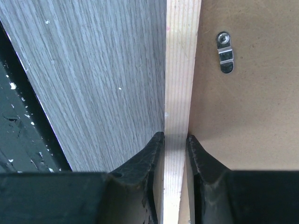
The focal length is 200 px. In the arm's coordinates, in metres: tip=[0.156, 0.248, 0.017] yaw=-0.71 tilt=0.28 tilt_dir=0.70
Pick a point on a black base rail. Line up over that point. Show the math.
Black base rail: pixel (2, 116)
Spot straight below the gripper: (175, 132)
Gap right in the image ≈ -0.126 m
Gap up in the image ≈ 0.016 m
Image right, in the arm's axes = (cos(yaw), sin(yaw)) = (cos(-0.71), sin(-0.71)) = (0.758, -0.652)
Image up, in the arm's axes = (-sin(yaw), cos(yaw)) = (0.652, 0.758)
Move = gap right · image right + gap up · image up = -0.126 · (0.758, -0.652) + 0.016 · (0.652, 0.758) = (-0.085, 0.094) m
Goal = tip + move = (0.156, 0.248) + (-0.085, 0.094) = (0.071, 0.342) m
Length of the move = √((-0.085)² + 0.094²) = 0.127 m
Lined up already (within 0.02 m)? 0.127 ≥ 0.02, so no
